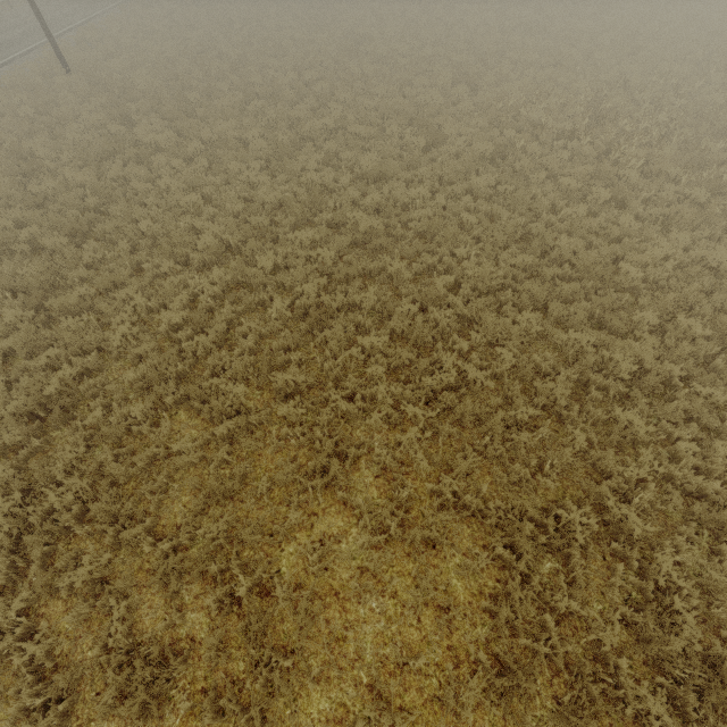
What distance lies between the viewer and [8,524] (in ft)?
17.7

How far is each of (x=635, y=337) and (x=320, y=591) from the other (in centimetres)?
800

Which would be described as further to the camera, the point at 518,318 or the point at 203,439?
the point at 518,318

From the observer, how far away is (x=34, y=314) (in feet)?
27.5

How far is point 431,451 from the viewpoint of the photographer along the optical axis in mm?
6434

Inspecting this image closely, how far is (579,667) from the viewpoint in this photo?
14.7ft

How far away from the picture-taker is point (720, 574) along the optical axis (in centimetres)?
477

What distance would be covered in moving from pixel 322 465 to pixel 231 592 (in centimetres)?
216

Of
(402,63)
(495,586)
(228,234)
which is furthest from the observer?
(402,63)

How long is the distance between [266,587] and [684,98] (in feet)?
69.8

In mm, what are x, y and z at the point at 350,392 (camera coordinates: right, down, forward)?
(-257, 570, 7156)

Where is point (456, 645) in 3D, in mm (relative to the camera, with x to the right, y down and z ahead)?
(1227, 3740, 4816)

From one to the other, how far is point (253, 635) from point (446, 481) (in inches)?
133

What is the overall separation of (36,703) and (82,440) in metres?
3.61

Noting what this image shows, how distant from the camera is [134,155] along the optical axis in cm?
1322

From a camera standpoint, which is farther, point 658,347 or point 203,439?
point 658,347

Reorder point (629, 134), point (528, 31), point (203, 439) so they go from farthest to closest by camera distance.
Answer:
1. point (528, 31)
2. point (629, 134)
3. point (203, 439)

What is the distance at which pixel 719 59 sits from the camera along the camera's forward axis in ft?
56.1

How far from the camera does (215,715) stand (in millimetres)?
4367

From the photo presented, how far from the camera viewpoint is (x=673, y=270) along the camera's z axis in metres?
8.78

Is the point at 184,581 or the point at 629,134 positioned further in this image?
the point at 629,134

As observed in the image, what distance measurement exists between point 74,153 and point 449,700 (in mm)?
17400

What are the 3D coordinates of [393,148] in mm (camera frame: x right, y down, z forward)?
(1027, -7347, 12406)
